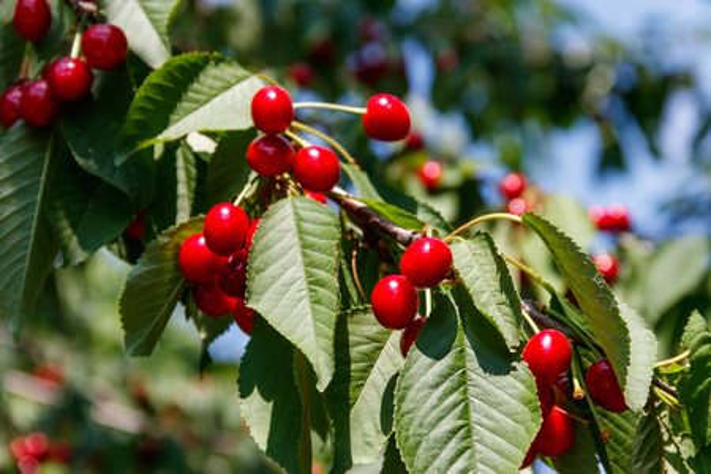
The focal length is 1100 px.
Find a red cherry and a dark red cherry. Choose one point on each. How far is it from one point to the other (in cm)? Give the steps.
Red cherry: pixel (394, 302), depth ≈ 39.8 cm
Dark red cherry: pixel (605, 386), depth ≈ 40.3 cm
Offset across the image ≈ 8.4 cm
Depth offset = 40.3 - 39.8 = 0.5 cm
Straight-line distance = sqrt(offset across the image^2 + depth offset^2) = sqrt(8.4^2 + 0.5^2) = 8.4 cm
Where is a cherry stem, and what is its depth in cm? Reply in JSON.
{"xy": [482, 220], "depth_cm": 42.9}
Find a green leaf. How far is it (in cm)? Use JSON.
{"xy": [604, 313], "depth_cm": 39.2}
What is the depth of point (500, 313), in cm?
38.9
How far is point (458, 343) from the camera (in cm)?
39.3
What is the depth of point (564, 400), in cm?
42.7
